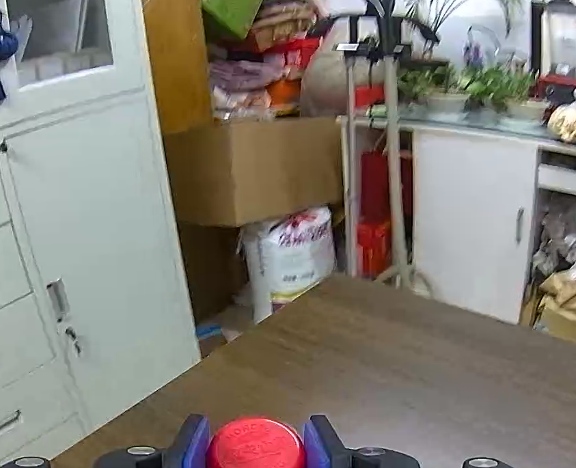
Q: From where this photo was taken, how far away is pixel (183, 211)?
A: 1747 millimetres.
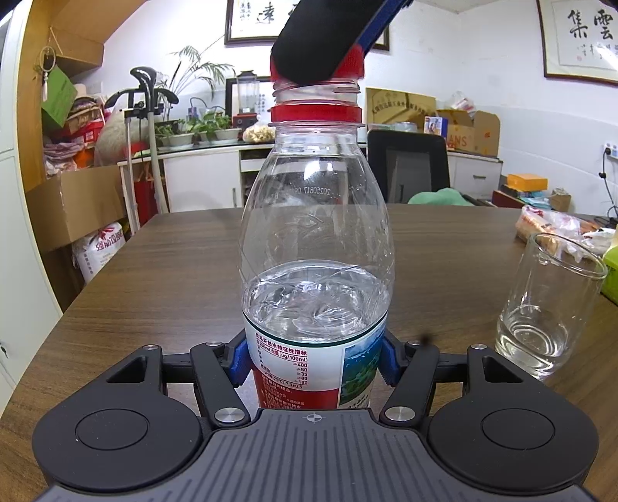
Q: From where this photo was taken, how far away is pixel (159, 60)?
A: 1458 millimetres.
